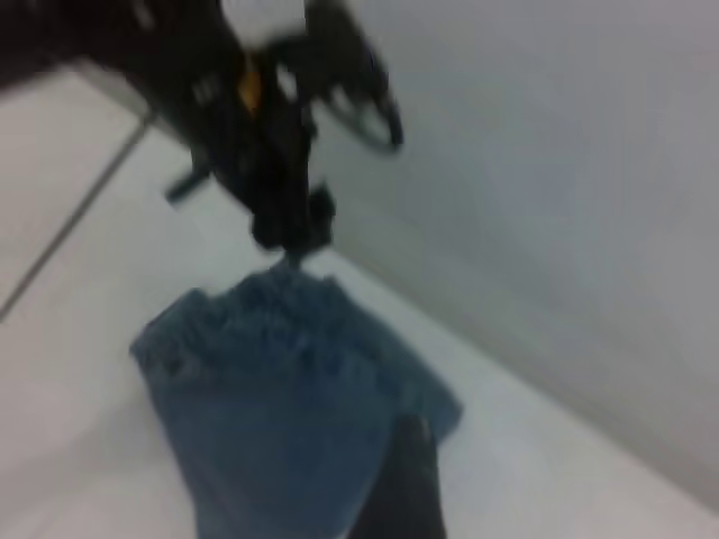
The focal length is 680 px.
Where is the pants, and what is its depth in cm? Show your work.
Location: (270, 417)
Edges: (186, 483), (368, 313)
Span in pixels = sqrt((368 - 186)**2 + (483 - 313)**2) = 249 px
True span ~ 22.7 cm
Depth = focal length * true span / span in pixels = 680 * 22.7 / 249 = 62.0 cm
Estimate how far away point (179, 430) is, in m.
0.592
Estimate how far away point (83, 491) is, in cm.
56.7
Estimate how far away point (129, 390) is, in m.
0.619
